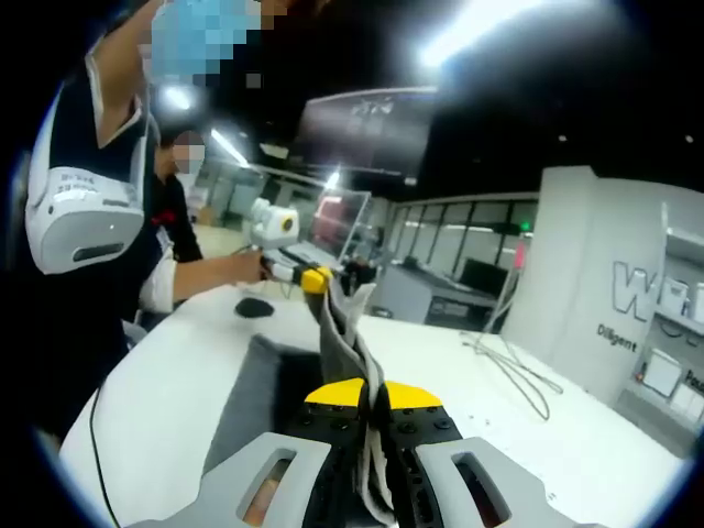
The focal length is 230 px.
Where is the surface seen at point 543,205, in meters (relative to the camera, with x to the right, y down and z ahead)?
(2.154, -0.840, 2.140)

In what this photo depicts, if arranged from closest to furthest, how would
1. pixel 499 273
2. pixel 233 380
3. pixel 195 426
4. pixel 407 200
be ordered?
pixel 195 426
pixel 233 380
pixel 499 273
pixel 407 200

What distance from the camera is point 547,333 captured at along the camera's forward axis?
1.870 meters

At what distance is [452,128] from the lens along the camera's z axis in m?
2.467

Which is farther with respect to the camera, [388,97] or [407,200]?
[407,200]

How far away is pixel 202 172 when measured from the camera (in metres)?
4.278

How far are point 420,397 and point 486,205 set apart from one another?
4807 millimetres

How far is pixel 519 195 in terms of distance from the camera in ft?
10.183

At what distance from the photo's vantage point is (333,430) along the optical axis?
2.55 inches

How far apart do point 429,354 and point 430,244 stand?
17.215ft

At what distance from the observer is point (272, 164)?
16.327 feet

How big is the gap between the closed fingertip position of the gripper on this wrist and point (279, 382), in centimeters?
26.3

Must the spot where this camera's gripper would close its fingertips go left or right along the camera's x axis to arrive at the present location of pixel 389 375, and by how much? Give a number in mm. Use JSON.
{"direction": "right", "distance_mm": 37}

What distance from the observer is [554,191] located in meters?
1.983

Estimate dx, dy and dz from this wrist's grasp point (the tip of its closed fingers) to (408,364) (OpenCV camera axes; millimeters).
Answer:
(87, 152, 377)

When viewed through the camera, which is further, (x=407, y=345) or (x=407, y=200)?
(x=407, y=200)

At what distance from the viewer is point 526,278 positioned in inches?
88.95

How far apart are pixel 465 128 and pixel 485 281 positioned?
2213 mm

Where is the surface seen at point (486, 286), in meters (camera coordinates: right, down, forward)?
(1.790, 0.180, 3.147)

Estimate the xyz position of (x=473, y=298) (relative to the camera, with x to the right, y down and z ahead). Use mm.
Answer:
(1177, 265, 2368)

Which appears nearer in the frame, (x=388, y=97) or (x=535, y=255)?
(x=388, y=97)

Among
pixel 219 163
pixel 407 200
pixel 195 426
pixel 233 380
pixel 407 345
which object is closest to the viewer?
pixel 195 426

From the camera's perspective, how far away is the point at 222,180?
4.619m

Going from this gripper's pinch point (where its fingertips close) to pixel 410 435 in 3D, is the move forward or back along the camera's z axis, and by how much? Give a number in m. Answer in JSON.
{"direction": "back", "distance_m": 0.063}

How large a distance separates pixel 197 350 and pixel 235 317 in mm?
168

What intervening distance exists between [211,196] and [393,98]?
18.589 ft

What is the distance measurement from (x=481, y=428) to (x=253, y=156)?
20.579 ft
